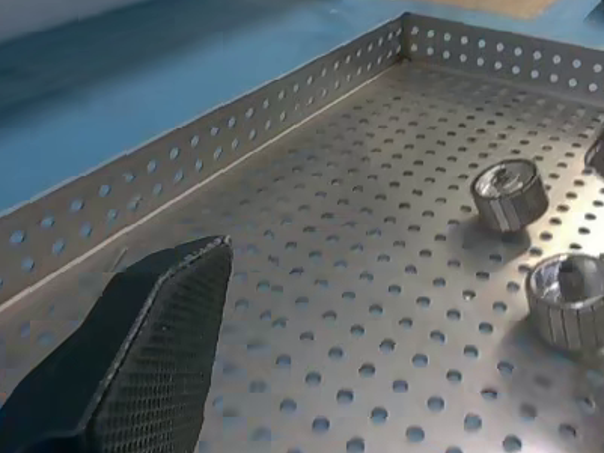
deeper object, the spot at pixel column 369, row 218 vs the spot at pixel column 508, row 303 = The spot at pixel column 369, row 218
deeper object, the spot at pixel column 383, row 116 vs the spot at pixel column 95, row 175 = The spot at pixel column 383, row 116
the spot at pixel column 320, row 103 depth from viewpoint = 0.41 meters
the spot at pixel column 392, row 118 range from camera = 0.40 meters
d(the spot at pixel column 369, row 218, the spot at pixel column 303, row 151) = 0.08 meters
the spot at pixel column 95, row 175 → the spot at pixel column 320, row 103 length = 0.17 meters
